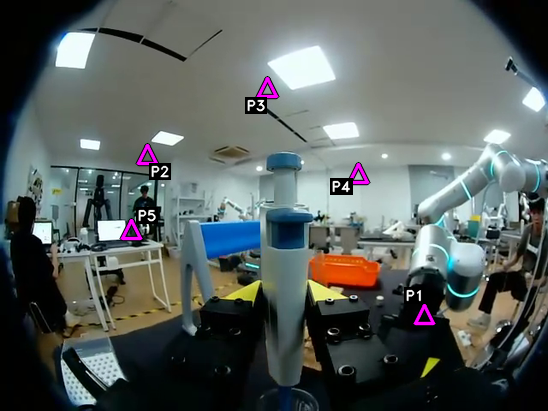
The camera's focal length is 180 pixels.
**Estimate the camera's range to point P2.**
About 3.67 metres.

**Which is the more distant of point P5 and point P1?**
Point P5.

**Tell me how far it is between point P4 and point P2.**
About 6.04 metres.

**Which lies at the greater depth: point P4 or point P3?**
Point P4.

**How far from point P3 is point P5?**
About 5.05 metres.

